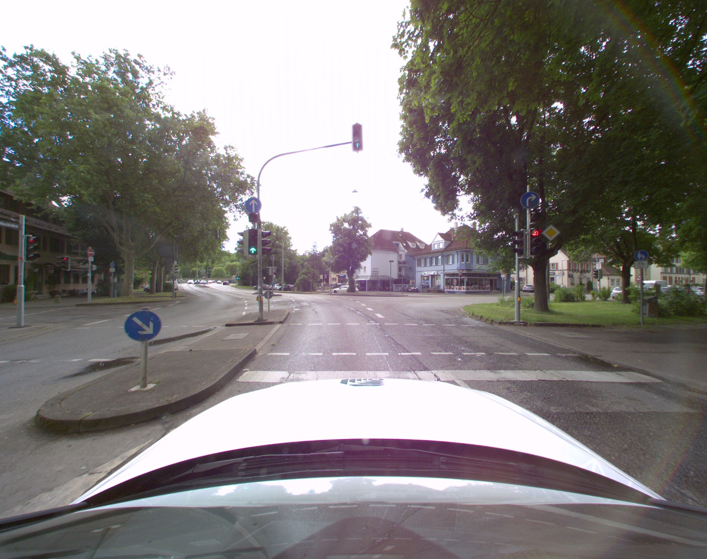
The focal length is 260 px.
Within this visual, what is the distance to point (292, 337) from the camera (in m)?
7.28

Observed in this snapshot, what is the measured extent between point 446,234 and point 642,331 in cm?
4201

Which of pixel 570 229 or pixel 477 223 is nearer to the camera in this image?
pixel 570 229

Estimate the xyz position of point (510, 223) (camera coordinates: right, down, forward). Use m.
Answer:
(6.81, -2.38, 11.84)

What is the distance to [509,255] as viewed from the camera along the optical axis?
43.7 feet

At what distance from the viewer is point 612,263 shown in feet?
75.2

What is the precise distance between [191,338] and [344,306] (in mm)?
10048

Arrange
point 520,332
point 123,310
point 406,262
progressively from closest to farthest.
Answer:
point 520,332
point 123,310
point 406,262

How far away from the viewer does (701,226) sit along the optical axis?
13727mm

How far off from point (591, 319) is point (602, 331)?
322 centimetres

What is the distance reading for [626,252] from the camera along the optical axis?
71.9 feet

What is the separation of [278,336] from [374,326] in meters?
3.30

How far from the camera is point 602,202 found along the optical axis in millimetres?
12254

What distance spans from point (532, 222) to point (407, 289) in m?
35.6

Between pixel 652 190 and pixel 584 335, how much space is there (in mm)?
4885

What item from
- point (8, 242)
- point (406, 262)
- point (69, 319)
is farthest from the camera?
point (406, 262)

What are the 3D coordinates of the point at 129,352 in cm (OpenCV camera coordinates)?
(-528, 170, 610)

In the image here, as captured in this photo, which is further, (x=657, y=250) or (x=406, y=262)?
(x=406, y=262)

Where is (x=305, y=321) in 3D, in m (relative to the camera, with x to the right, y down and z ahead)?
(-2.05, 1.67, 10.26)

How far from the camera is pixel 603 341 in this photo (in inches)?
273

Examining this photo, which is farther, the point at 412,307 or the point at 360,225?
the point at 360,225

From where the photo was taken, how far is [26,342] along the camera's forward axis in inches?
288

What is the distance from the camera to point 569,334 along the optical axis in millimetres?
7880
